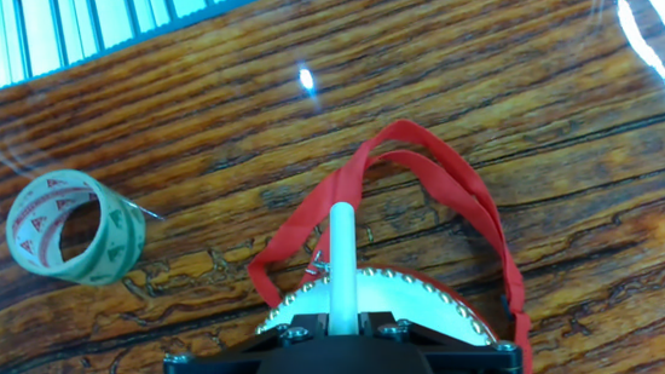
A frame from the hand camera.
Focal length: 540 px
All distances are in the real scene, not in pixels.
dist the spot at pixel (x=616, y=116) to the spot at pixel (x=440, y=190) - 0.160 m.
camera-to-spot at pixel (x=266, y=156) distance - 0.495 m.
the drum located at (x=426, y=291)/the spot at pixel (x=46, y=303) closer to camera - The drum located at (x=426, y=291).
